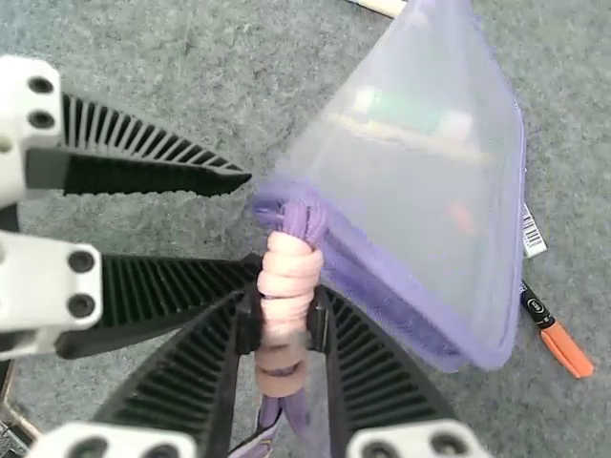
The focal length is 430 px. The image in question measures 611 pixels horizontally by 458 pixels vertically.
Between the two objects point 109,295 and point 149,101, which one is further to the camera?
point 149,101

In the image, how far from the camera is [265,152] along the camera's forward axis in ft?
0.91

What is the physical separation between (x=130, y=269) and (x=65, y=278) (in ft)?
0.06

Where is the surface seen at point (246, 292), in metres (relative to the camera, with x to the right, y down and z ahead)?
(-0.019, 0.017, 0.118)

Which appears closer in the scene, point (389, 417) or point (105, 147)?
point (389, 417)

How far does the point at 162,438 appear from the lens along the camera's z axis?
0.07 meters

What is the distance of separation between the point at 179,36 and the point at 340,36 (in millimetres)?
107

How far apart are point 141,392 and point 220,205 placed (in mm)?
195

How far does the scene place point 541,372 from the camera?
0.27 m

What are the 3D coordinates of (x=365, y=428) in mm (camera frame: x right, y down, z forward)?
(9, 36, 78)

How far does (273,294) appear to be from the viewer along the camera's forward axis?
0.363 feet

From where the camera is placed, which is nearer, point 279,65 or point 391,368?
point 391,368

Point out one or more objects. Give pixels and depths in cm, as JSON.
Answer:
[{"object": "orange-capped marker", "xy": [554, 336], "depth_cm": 27.2}]

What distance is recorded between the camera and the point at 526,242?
286 millimetres

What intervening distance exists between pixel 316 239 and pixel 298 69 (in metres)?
0.21

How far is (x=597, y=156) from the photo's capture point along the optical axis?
301mm

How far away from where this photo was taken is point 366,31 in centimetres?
29.9

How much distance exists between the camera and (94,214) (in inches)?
10.25
